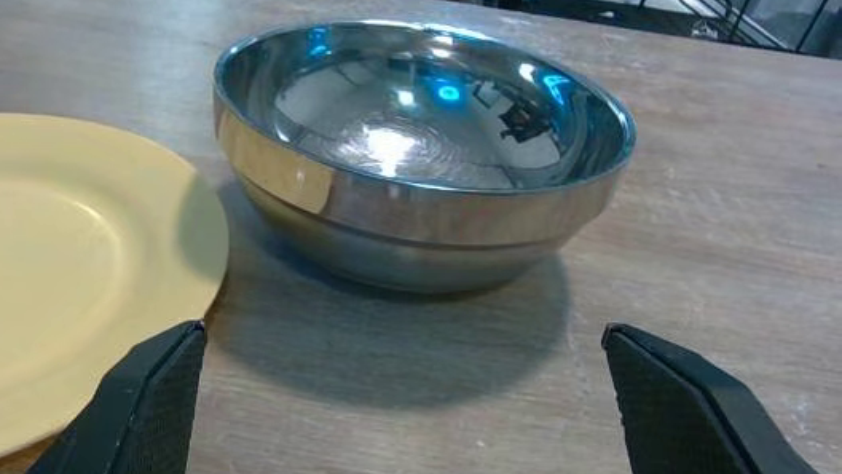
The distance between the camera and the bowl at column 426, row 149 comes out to 30 cm.
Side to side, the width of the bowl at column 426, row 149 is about 14 cm.
